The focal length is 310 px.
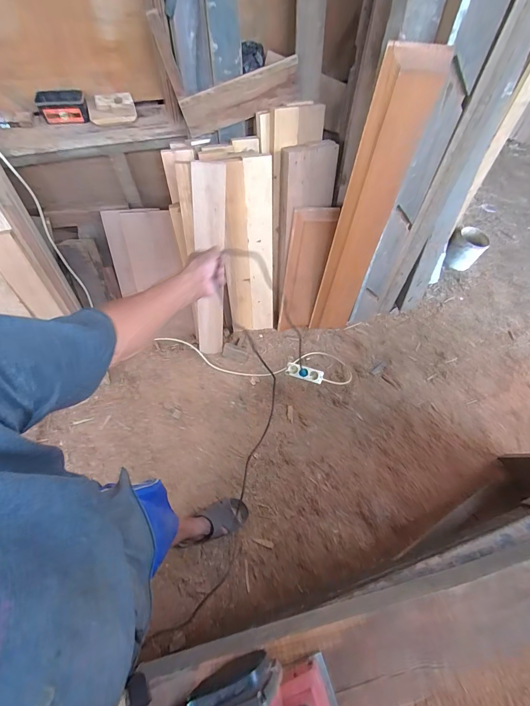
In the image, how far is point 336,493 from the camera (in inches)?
47.99

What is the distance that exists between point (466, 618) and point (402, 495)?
2.466ft

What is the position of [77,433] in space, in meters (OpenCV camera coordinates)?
(-0.769, 0.329, 1.269)

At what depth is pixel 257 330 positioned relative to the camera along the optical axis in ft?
5.057

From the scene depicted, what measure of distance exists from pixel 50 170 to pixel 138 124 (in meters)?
0.391

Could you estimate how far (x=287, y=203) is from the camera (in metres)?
1.151

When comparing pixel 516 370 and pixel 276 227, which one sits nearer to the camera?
pixel 276 227

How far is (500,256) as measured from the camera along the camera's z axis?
1943 mm

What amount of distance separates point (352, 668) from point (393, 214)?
123.0 centimetres

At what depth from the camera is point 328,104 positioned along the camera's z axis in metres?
1.170

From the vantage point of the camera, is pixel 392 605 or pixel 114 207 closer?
pixel 392 605

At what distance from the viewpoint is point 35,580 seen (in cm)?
23.9

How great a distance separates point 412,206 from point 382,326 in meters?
0.622

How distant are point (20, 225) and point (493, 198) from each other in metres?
2.793

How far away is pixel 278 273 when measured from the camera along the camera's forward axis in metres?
1.385

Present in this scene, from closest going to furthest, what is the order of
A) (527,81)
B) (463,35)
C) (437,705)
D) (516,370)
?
1. (437,705)
2. (463,35)
3. (527,81)
4. (516,370)

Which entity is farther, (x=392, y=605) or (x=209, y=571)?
(x=209, y=571)

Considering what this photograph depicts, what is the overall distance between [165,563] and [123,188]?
143.3cm

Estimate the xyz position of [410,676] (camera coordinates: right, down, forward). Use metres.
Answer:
(0.223, 0.497, 0.475)

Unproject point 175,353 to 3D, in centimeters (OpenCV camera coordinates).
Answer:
(-41.4, 0.4, 142.8)

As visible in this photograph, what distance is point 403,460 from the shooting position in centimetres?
126.4

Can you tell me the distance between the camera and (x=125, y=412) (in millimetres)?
1296

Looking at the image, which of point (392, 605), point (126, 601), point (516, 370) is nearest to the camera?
point (126, 601)
